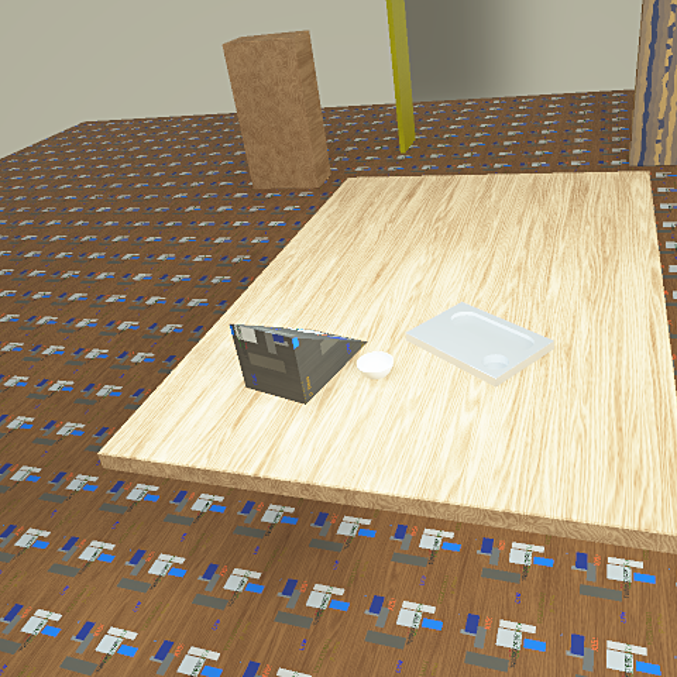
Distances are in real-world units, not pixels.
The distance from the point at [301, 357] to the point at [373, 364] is 13.1 centimeters.
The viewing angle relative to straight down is 59°.
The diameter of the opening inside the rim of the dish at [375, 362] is 5.1 centimeters.
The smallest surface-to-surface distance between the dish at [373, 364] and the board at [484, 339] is 5.9 centimeters.
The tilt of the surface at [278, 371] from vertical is 0°.
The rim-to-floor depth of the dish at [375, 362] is 1.3 centimeters.
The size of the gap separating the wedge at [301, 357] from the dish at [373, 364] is 2.7 centimeters.
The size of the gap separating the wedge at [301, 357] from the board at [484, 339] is 6.0 centimeters.
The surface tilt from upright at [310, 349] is 0°.
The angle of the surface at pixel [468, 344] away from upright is 90°.
